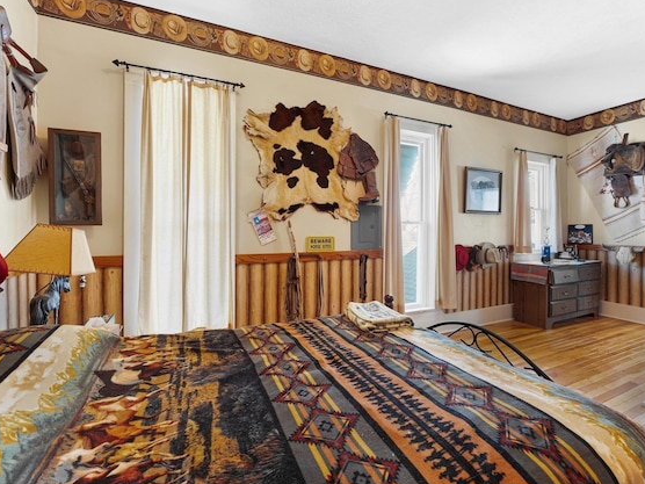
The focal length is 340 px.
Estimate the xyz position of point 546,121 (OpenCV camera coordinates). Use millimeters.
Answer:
(3314, -1777, 4757)

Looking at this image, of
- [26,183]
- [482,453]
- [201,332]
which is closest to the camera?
[482,453]

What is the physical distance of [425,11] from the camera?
255 centimetres

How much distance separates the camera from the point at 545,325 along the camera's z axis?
13.2 ft

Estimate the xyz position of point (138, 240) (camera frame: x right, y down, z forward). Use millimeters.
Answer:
(-1383, -10, 2641)

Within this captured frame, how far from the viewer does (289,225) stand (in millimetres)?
3173

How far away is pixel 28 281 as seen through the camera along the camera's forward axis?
2.21 metres

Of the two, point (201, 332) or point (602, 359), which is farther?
point (602, 359)

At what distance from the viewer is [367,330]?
175 cm

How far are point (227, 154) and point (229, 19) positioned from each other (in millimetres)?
1093

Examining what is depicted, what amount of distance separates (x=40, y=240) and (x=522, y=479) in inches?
74.4

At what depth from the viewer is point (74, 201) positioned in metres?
2.46

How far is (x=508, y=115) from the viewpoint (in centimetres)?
439

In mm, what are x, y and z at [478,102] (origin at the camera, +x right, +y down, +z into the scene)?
(1990, -1767, 4154)

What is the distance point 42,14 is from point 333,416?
319 cm

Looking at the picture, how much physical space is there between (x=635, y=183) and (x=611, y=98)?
3.84 ft

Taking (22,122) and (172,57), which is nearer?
(22,122)

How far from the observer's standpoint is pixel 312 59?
3.26 m

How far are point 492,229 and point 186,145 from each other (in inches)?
148

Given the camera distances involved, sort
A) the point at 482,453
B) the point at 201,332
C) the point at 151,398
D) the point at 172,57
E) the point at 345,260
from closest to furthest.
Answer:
1. the point at 482,453
2. the point at 151,398
3. the point at 201,332
4. the point at 172,57
5. the point at 345,260

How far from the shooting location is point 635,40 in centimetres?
280

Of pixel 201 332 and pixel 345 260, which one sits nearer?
pixel 201 332

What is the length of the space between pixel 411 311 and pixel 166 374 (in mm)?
3042
